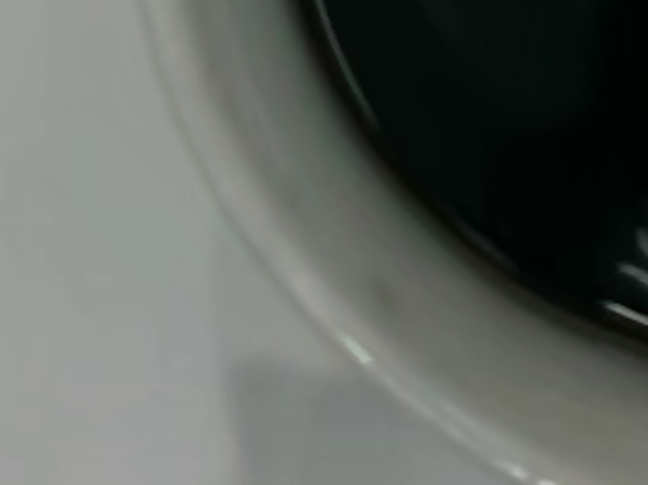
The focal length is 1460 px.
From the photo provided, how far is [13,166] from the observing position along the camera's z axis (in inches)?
7.81

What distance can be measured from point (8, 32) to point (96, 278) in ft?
0.115

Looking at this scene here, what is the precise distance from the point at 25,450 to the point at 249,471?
3.3 cm

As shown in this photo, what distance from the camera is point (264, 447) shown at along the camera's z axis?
200mm

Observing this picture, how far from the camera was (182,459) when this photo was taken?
0.203 meters

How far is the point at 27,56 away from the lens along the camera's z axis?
0.194 m

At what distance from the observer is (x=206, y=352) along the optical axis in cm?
19.9

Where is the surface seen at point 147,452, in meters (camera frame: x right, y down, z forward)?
(-0.024, 0.029, 0.204)

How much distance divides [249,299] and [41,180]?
0.033m

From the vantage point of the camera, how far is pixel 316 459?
199mm

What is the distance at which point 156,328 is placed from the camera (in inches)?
7.85

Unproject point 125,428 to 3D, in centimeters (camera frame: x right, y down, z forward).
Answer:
(-2.7, 2.6, 20.4)

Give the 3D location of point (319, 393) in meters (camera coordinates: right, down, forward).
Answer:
(-0.001, 0.020, 0.196)

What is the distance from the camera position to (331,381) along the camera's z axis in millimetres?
196

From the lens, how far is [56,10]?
19.2 centimetres
